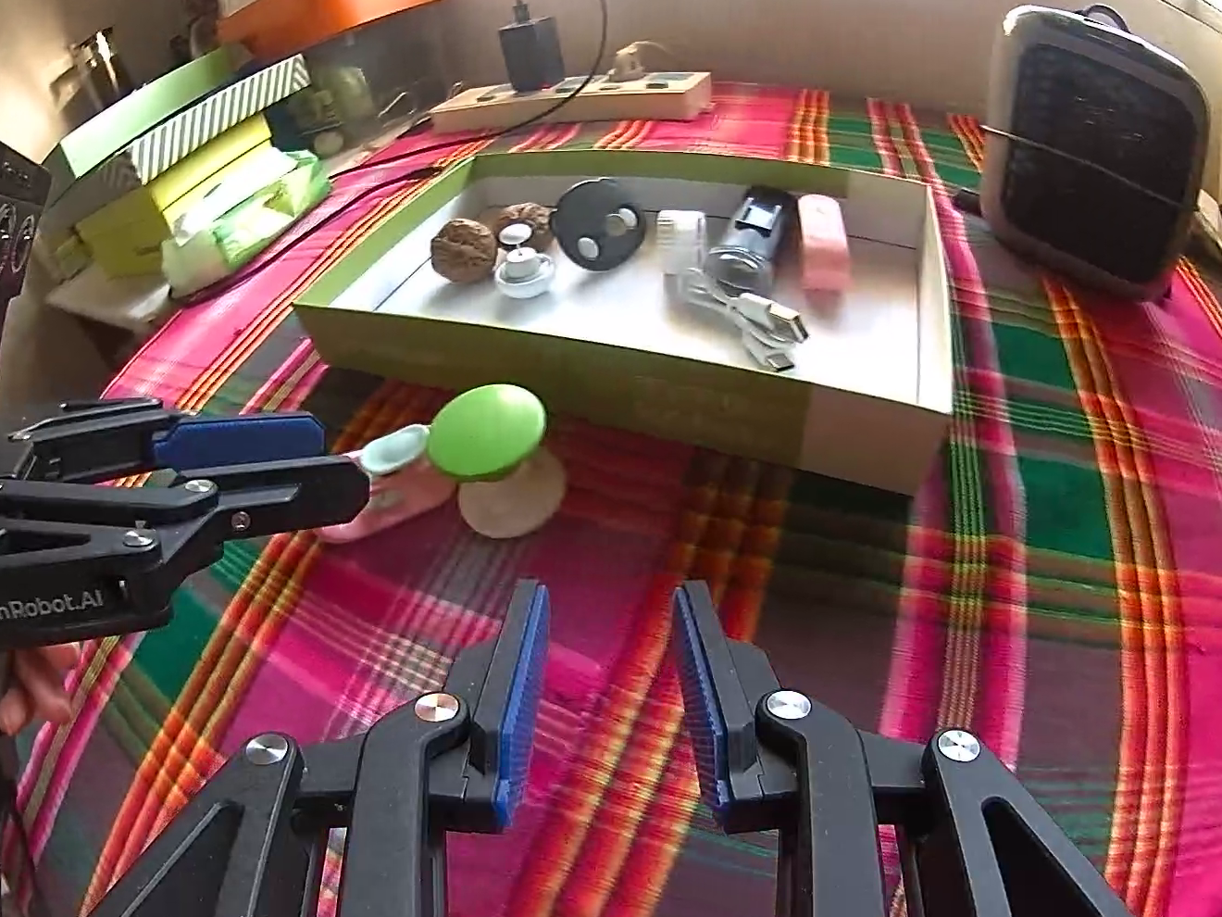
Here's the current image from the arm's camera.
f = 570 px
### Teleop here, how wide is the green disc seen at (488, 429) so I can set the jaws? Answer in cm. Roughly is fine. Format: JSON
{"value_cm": 3}

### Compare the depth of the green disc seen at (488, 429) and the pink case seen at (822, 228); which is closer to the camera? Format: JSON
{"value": "green disc"}

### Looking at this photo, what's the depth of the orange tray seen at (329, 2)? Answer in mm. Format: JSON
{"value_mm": 372}

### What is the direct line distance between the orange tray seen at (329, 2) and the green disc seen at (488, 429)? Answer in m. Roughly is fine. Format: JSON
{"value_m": 0.54}

